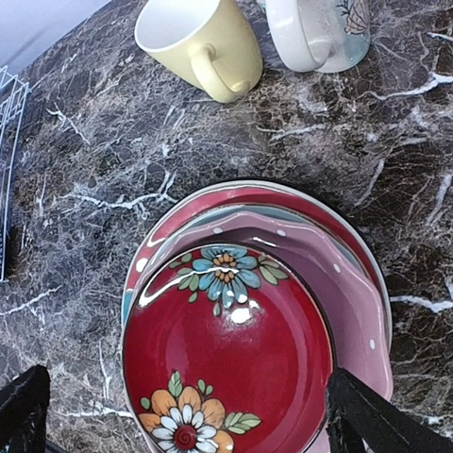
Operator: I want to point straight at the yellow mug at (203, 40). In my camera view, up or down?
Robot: up
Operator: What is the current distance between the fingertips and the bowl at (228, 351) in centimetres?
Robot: about 10.8 centimeters
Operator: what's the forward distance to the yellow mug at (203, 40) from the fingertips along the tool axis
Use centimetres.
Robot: about 16.8 centimeters
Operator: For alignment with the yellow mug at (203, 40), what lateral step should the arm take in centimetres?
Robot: 1.0 centimeters to the right
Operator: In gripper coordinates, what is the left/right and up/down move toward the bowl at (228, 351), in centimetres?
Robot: 2.6 centimeters to the right / 6.8 centimeters down
